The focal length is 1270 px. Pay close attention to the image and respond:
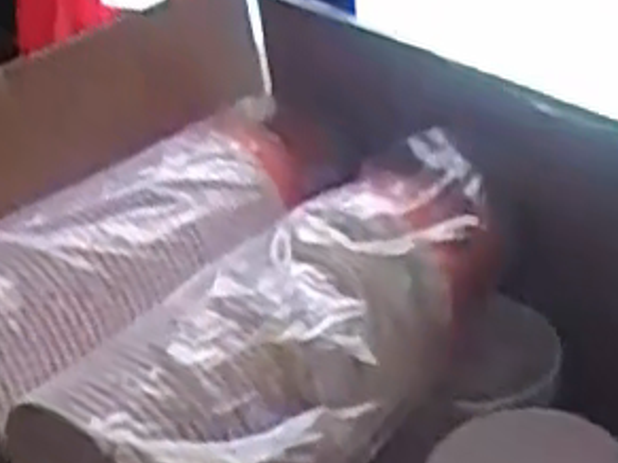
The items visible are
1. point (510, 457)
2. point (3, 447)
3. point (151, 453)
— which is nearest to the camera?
point (151, 453)

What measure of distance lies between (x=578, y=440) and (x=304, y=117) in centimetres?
36.2

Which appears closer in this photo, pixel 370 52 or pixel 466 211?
pixel 466 211

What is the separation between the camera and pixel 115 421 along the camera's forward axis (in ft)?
2.590

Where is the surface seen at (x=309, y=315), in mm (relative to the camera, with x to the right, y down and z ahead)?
(0, 56, 854)

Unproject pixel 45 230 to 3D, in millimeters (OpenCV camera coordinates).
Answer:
(-187, -1, 917)

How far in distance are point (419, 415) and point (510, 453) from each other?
88 mm

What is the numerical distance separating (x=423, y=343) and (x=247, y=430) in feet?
0.650

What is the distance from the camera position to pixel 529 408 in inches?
39.79

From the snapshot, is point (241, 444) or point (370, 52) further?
point (370, 52)

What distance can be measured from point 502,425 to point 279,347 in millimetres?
238

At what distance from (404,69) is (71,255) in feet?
0.998

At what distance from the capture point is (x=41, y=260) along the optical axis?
35.95 inches

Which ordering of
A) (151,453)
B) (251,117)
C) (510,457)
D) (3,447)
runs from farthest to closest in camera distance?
(251,117) > (510,457) > (3,447) > (151,453)

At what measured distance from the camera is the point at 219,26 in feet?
4.983

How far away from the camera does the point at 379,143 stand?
42.45 inches

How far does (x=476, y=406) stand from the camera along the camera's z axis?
994 millimetres

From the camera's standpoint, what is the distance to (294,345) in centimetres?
85.9

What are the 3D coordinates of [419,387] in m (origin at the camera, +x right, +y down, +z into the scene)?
(0.083, 0.117, 0.950)

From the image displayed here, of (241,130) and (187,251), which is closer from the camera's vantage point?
(187,251)

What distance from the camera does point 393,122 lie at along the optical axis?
3.479 ft

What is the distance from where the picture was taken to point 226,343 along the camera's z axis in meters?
0.848

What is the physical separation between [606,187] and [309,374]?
295 millimetres
